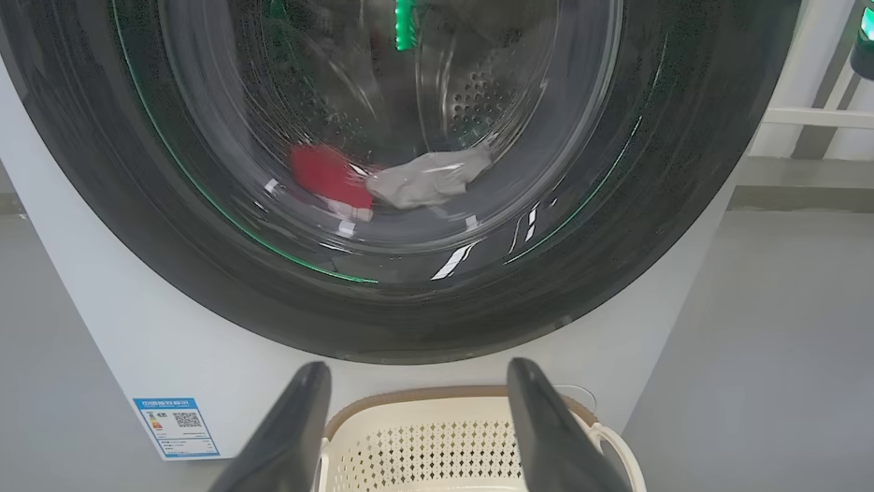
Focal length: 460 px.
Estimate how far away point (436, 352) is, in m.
0.413
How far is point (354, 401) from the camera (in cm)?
50.8
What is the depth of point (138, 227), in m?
0.333
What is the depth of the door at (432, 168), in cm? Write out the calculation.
True size ≈ 46.1 cm
Endpoints: (62, 168), (733, 168)
Size in the image = 733 - 62 = 671 px
Distance from the camera = focal length · true size / size in the image = 460 · 46.1 / 671 = 31.6 cm
